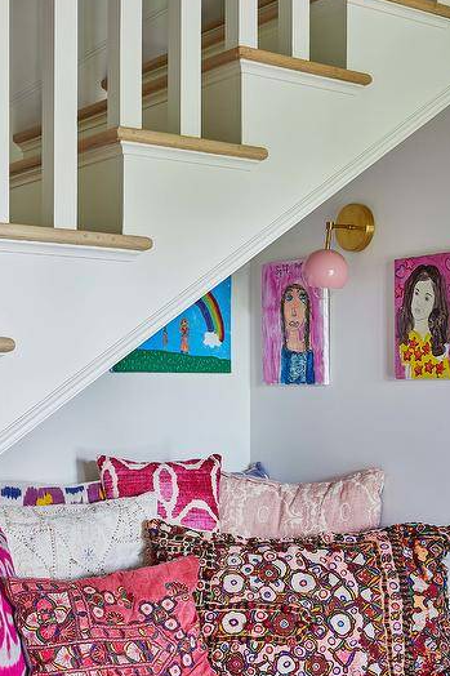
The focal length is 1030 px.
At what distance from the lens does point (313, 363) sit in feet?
10.1

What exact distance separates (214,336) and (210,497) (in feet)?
1.98

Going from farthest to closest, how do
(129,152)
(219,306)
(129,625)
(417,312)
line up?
1. (219,306)
2. (417,312)
3. (129,625)
4. (129,152)

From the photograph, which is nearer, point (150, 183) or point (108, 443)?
point (150, 183)

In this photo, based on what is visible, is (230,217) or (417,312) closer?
(230,217)

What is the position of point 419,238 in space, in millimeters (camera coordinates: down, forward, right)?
(-267, 2780, 521)

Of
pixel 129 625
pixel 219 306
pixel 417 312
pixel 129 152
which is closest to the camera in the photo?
pixel 129 152

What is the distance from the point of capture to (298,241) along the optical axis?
10.4ft

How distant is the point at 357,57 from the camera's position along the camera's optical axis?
6.86ft

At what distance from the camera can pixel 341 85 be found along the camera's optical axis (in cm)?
204

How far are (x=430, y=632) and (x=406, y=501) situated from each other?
1.25 feet

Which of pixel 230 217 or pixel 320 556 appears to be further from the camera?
pixel 320 556

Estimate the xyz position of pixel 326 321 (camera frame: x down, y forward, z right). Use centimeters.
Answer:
(-5, 305, 30)

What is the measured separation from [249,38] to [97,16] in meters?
1.46

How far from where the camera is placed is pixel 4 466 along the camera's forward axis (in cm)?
286

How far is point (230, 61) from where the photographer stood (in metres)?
1.90

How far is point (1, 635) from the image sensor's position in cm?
225

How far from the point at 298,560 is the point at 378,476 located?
16.2 inches

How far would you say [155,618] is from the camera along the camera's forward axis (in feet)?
7.72

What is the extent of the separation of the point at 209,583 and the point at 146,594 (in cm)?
18

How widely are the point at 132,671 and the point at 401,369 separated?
3.57ft

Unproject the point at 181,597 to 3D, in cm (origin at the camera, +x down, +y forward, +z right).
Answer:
(61, 241, -10)

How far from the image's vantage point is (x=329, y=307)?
3.06 metres
